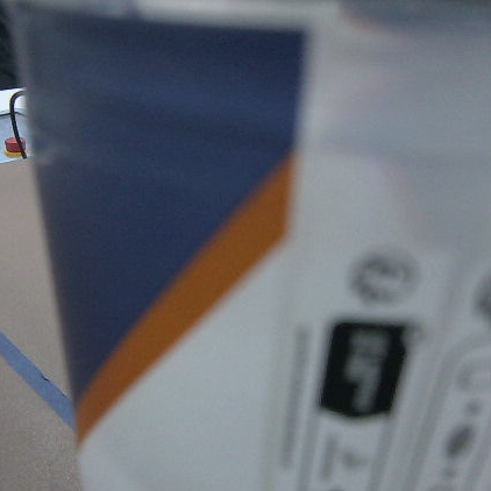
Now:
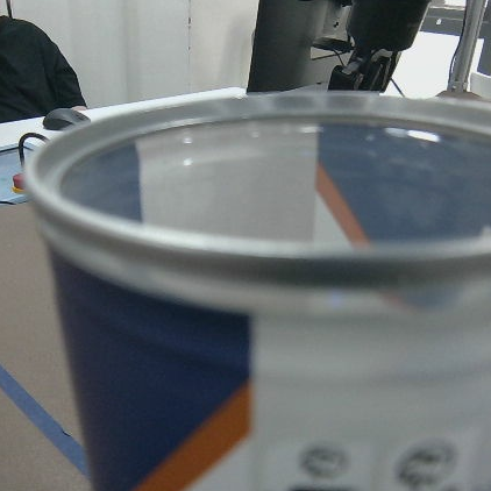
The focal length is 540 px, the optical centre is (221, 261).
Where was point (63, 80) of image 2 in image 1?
hidden
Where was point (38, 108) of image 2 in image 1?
hidden
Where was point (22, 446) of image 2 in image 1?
[0, 389]
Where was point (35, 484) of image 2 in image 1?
[12, 426]
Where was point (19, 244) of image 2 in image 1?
[6, 200]
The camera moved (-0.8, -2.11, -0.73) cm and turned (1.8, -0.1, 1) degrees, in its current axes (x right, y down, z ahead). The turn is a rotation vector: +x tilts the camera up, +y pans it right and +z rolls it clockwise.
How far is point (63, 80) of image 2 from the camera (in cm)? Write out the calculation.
Same point in image 1: hidden, so can't triangulate
Estimated depth: about 155.0 cm
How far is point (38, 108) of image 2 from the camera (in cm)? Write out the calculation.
Same point in image 1: hidden, so can't triangulate
Estimated depth: about 147.1 cm
